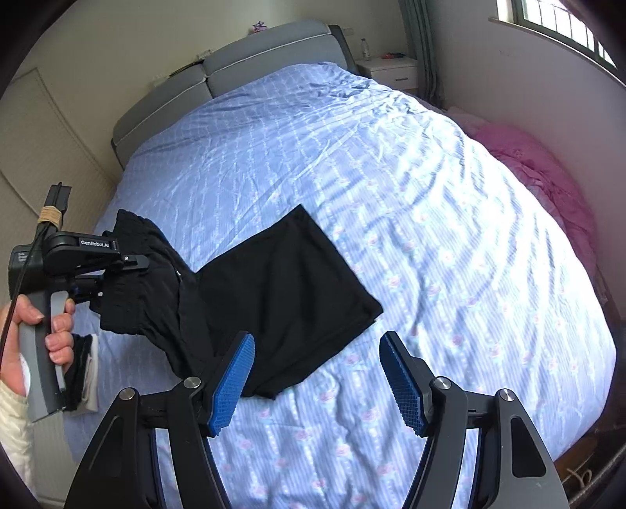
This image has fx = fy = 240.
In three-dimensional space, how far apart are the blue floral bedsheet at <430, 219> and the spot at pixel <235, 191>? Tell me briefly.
roughly 18.7 inches

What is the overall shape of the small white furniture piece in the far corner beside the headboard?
Box-shaped

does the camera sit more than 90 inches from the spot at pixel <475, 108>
no

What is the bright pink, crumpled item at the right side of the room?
It appears to be a piece of bedding or other soft fabric.

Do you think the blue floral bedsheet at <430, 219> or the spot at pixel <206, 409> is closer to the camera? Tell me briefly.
the spot at pixel <206, 409>

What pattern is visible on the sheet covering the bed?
The sheet has pale stripes with small pinkish floral motifs on a light blue background.

